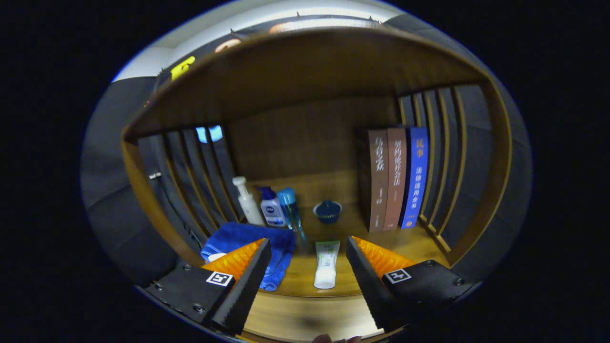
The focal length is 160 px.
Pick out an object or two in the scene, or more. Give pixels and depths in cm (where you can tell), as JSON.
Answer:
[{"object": "blue folded cloth", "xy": [248, 240]}, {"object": "small dark blue bowl", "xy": [328, 210], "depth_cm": 39.1}, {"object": "white pump bottle", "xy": [248, 200], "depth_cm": 37.4}, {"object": "slatted side wall", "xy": [441, 157], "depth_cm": 21.8}, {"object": "blue-capped bottle", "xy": [271, 207], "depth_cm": 39.1}]

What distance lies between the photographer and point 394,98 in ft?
1.115

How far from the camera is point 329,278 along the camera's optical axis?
0.684 feet

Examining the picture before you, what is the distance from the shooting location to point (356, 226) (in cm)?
37.5

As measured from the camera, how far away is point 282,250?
0.886 feet

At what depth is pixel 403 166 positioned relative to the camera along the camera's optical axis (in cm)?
25.9

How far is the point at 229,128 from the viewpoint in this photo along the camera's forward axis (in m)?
0.428

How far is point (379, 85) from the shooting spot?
233 mm

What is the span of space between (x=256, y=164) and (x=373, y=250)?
0.436m

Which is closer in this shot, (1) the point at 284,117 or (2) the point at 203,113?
(2) the point at 203,113

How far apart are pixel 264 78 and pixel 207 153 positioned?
300 mm

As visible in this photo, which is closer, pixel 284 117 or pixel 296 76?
pixel 296 76

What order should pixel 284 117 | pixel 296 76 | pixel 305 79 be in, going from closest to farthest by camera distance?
1. pixel 296 76
2. pixel 305 79
3. pixel 284 117

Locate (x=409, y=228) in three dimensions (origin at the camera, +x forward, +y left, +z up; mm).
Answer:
(309, -248, -145)

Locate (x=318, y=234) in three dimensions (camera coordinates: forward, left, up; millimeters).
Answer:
(373, -25, -164)

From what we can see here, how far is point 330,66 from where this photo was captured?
14.1cm

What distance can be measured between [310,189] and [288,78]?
369mm

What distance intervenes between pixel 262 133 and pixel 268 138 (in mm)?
27
